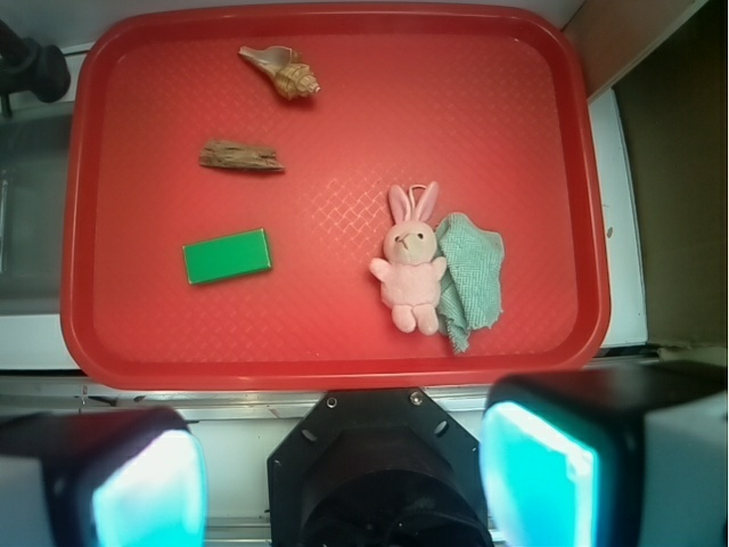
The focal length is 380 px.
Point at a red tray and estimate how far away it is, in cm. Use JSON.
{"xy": [534, 137], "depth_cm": 29.5}
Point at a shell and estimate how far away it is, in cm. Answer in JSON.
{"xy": [280, 71], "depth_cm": 27.1}
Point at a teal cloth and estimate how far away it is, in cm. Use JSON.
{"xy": [469, 279], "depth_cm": 25.1}
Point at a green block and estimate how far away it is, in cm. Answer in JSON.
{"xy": [227, 255], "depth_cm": 27.2}
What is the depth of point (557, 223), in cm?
29.0
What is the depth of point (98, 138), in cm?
28.7
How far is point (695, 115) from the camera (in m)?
0.230
